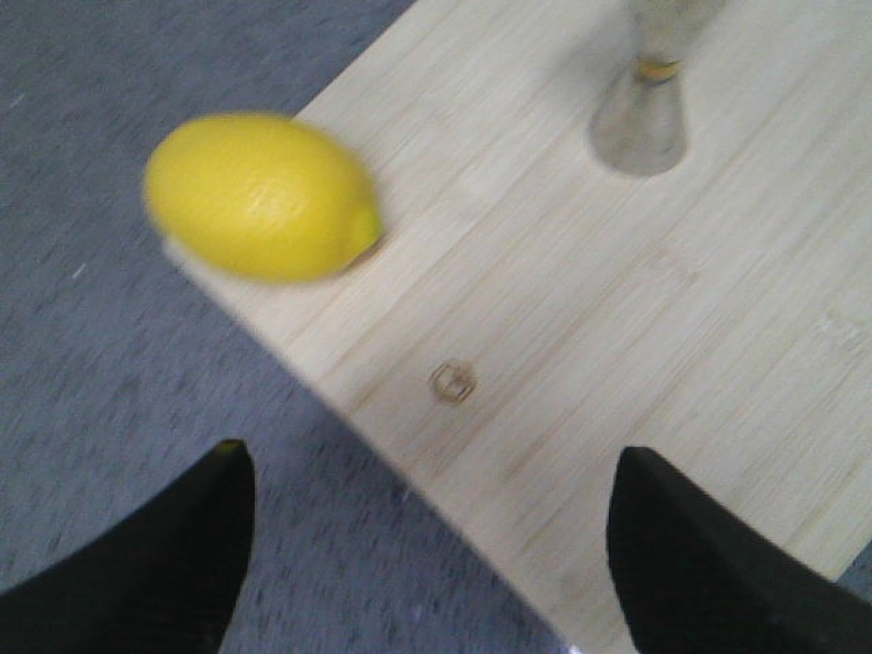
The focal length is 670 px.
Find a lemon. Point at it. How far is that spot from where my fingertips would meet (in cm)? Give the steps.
Where the fingertips would meet: at (434, 491), depth ≈ 11.6 cm
Lemon: at (255, 191), depth ≈ 23.0 cm
Forward = object depth − fingertip depth = 23.0 − 11.6 = 11.4 cm
Right of the fingertips ≈ -6.1 cm
Down from the fingertips ≈ -7.0 cm
Total distance = √(forward² + right² + down²) = √(11.4² + (-6.1)² + (-7.0)²) = 14.7 cm
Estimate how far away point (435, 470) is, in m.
0.25
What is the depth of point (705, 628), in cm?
8.2
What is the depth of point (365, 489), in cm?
26.8
